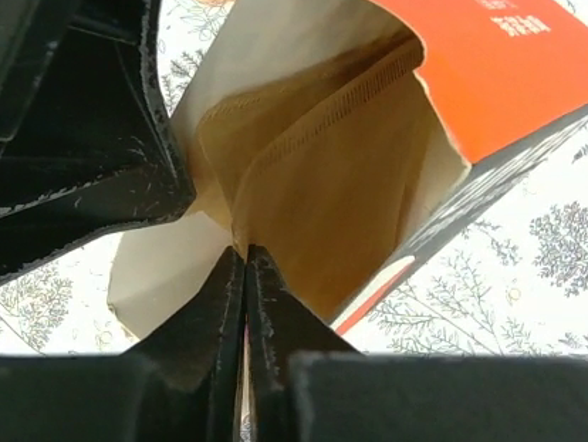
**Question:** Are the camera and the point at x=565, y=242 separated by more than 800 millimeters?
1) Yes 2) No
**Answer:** 2) No

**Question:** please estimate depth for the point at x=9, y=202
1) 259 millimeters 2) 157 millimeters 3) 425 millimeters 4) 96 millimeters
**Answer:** 4) 96 millimeters

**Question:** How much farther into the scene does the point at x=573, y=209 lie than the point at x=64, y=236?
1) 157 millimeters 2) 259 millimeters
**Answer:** 2) 259 millimeters

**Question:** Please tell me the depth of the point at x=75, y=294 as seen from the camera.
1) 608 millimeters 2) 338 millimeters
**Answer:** 2) 338 millimeters

